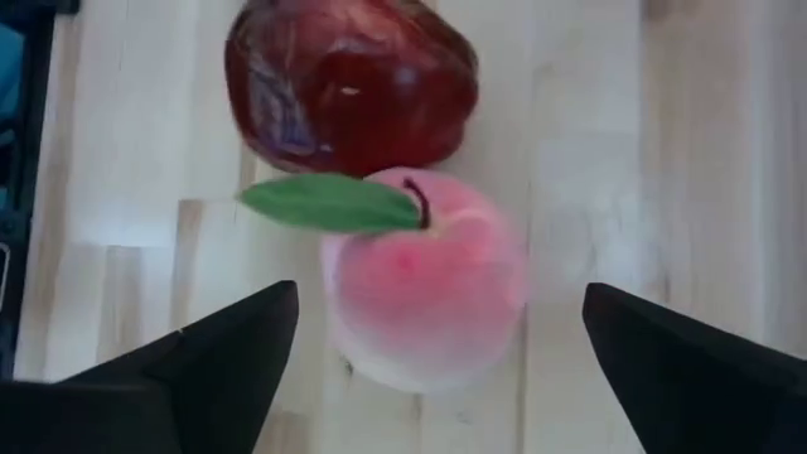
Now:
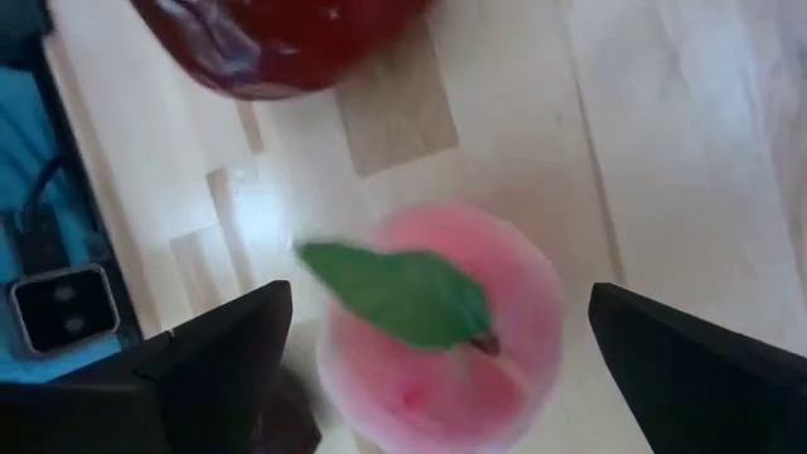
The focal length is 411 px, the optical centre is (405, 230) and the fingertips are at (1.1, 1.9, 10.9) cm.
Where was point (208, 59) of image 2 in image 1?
[263, 124]
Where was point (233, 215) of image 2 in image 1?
[195, 249]
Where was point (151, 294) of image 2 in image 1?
[55, 294]
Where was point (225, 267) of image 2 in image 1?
[161, 295]
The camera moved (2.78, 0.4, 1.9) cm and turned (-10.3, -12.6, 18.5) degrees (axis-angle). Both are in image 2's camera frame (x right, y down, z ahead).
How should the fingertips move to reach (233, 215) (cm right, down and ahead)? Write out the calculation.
Match in image 1: (195, 249)
Lens distortion: small
Corrected for the turn = (195, 249) rotated by (10.3, 12.6, -18.5) degrees = (302, 224)
Disparity in x = 302 - 233 = 69 px
Pixels from centre = 302 - 405 = -103 px
Depth = (focal length * move right - pixels from centre * move ahead) / disparity = (411 * 2.78 - (-103) * 1.9) / 69 = (1142.58 - (-195.7)) / 69 = 1338.28 / 69 = 19.4 cm
Right of the camera = (x - centre x) * depth / focal length = (233 - 405) * 19.4 / 411 = -8.1 cm
Down from the camera = (y - centre y) * depth / focal length = (215 - 230) * 19.4 / 411 = -0.7 cm
Offset = (right, down, depth) - fingertips = (-8.1, -0.7, 19.4) - (1.1, 1.9, 10.9) = (-9.2, -2.6, 8.5) cm
Would closing now pinch that exact spot? no
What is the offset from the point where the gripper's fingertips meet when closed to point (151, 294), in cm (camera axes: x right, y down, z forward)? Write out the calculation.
Match in image 1: (55, 294)
Lens distortion: small
Corrected for the turn = (55, 294) rotated by (10.3, 12.6, -18.5) degrees = (214, 294)
Disparity in x = 214 - 151 = 63 px
Pixels from centre = 214 - 405 = -191 px
Depth = (focal length * move right - pixels from centre * move ahead) / disparity = (411 * 2.78 - (-191) * 1.9) / 63 = (1142.58 - (-362.9)) / 63 = 1505.48 / 63 = 23.9 cm
Right of the camera = (x - centre x) * depth / focal length = (151 - 405) * 23.9 / 411 = -14.8 cm
Down from the camera = (y - centre y) * depth / focal length = (294 - 230) * 23.9 / 411 = 3.7 cm
Offset = (right, down, depth) - fingertips = (-14.8, 3.7, 23.9) - (1.1, 1.9, 10.9) = (-15.9, 1.8, 13.0) cm
Would closing now pinch that exact spot? no
